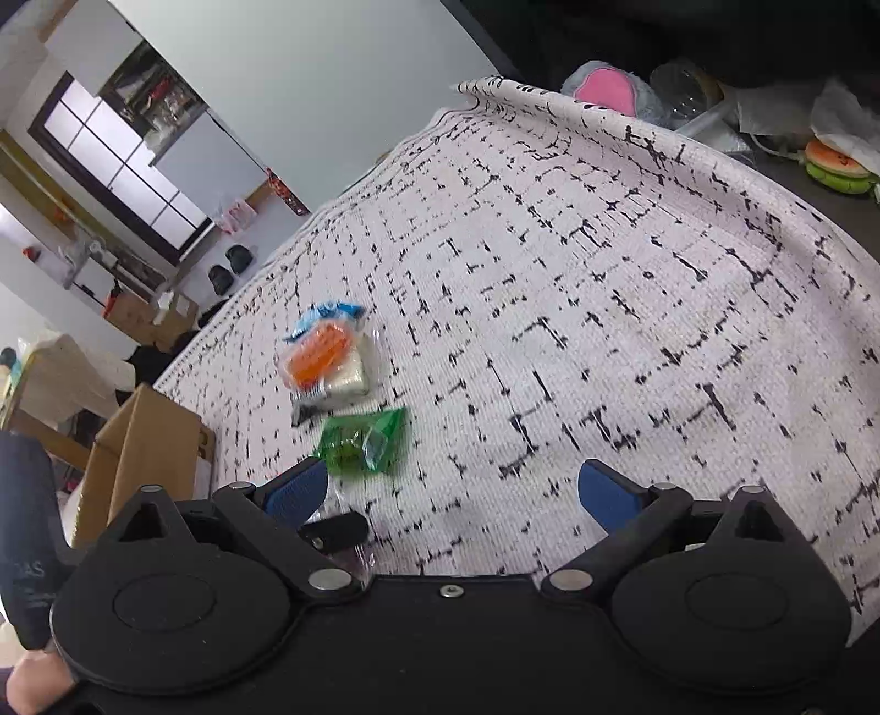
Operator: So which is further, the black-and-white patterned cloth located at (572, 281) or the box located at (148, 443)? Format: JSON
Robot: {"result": "box"}
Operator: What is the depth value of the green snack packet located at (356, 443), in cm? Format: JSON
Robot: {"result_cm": 22.5}
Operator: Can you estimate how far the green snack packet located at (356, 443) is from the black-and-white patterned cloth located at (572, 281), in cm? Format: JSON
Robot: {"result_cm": 15.4}
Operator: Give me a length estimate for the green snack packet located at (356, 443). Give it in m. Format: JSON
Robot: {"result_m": 0.049}
